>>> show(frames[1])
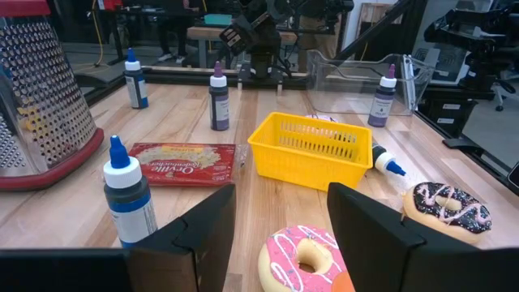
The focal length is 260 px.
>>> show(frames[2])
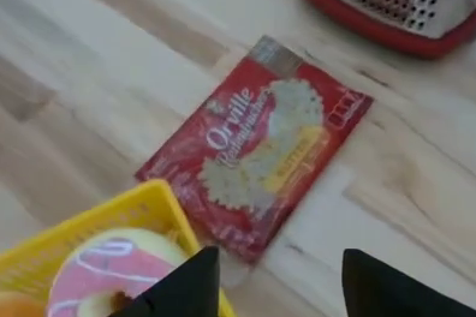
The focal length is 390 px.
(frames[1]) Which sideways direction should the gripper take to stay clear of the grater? Right
